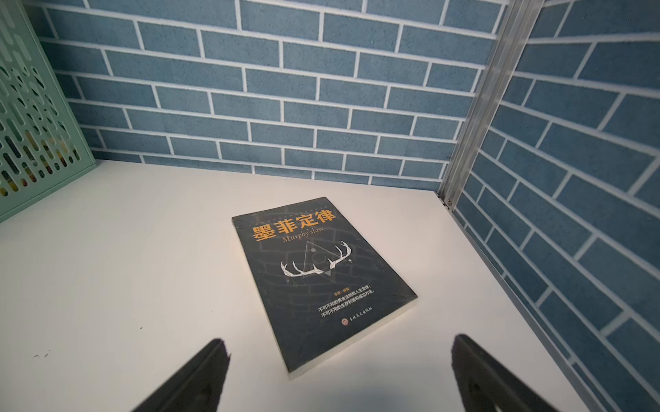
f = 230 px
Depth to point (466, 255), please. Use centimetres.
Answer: 34.9 cm.
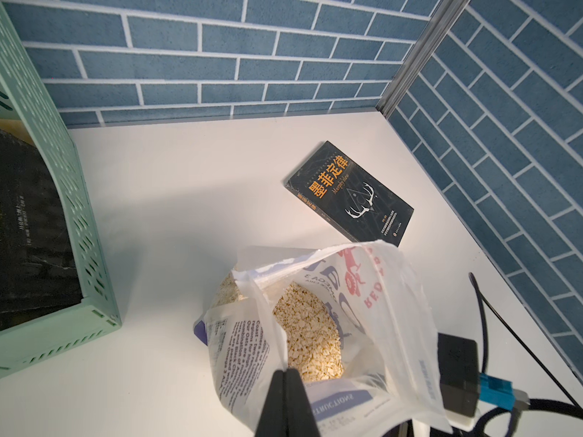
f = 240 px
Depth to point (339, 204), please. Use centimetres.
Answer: 41.6 cm.
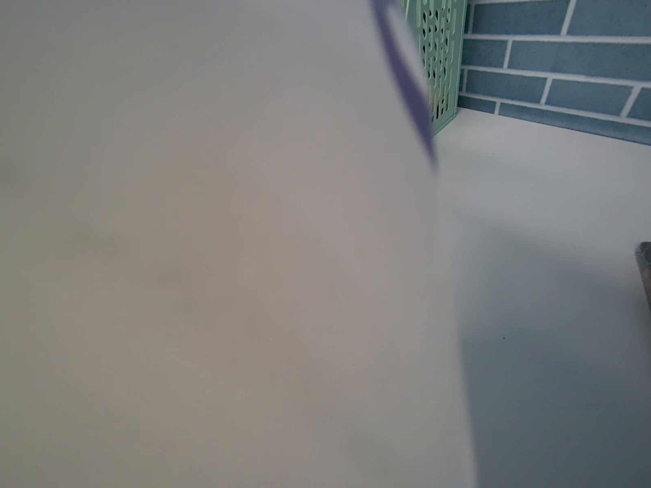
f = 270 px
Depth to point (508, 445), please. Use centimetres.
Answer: 20.1 cm.
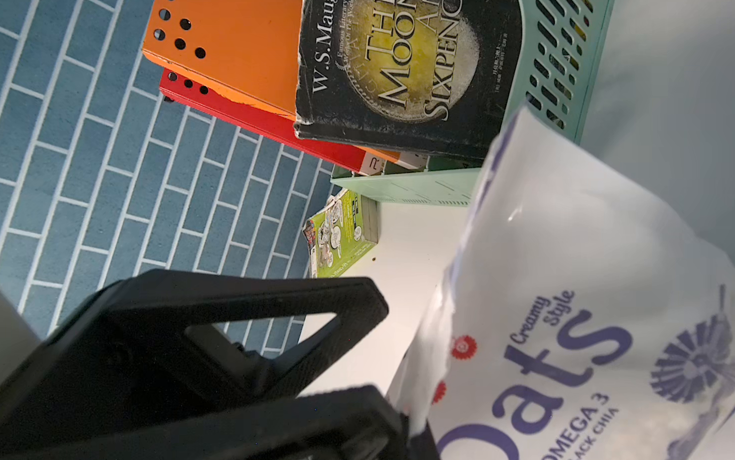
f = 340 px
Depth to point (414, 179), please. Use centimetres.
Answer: 33.2 cm.
